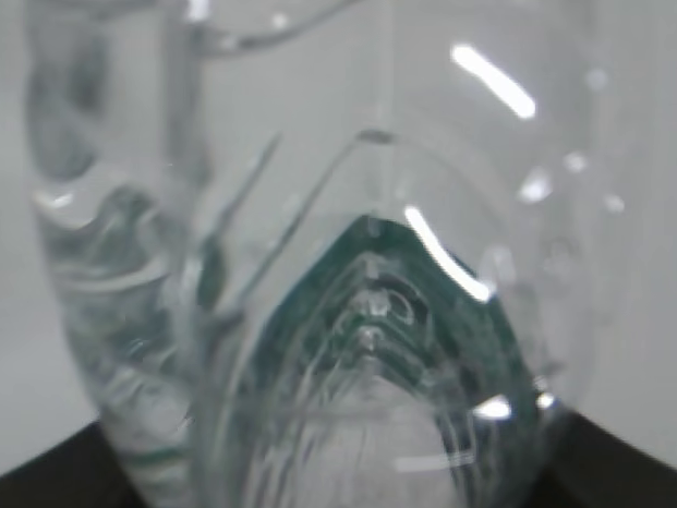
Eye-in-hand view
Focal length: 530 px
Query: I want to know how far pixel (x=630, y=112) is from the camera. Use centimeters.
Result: 36.2
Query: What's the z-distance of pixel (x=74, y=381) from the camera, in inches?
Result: 11.4
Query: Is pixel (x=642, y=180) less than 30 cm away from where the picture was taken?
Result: No
